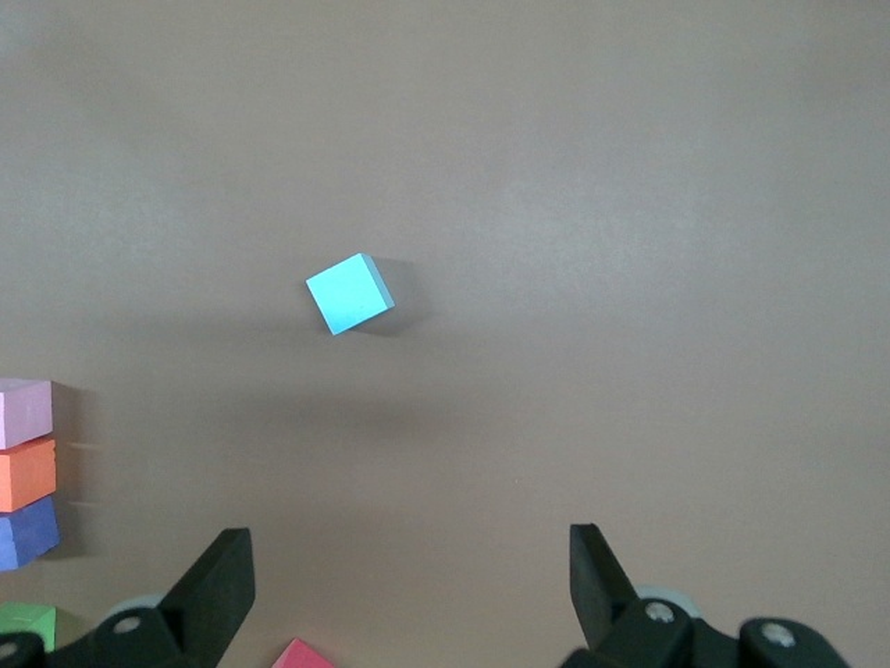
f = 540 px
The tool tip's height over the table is 0.411 m.
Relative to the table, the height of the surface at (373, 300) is 0.063 m.
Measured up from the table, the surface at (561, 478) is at 0.000 m.
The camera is 0.568 m above the table.
